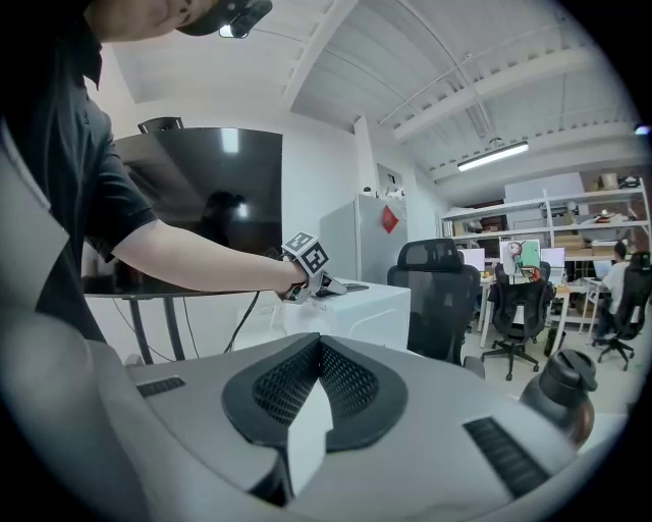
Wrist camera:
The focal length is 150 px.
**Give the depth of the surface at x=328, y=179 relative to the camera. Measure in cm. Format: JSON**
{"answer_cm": 145.5}

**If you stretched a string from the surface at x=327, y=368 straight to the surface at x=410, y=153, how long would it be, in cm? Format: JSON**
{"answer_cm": 285.2}

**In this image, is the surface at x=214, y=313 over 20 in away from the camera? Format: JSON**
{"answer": true}

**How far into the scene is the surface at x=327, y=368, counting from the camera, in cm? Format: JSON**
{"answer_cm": 9.2}

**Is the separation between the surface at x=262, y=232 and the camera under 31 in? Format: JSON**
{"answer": true}

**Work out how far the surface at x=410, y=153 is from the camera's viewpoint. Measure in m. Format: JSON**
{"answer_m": 1.930}

